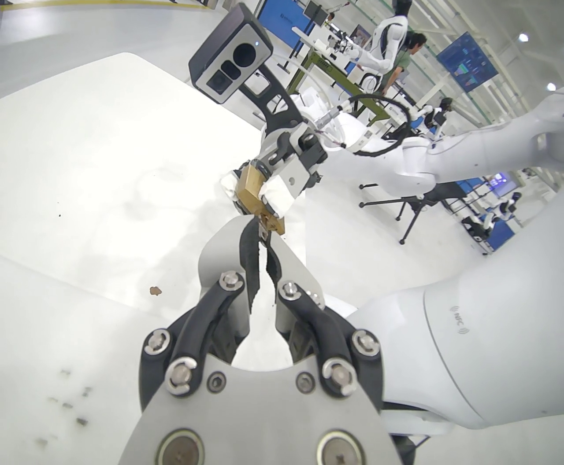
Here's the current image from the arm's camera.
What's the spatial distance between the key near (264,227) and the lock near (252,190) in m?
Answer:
0.024m.
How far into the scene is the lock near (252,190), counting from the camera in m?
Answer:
0.130m.
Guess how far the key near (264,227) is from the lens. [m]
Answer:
0.134m.
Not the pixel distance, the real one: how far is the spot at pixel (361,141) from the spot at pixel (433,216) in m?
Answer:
4.681m.
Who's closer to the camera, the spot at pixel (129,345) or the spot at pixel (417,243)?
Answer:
The spot at pixel (129,345).
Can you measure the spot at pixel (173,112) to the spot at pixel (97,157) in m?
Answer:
0.234m.
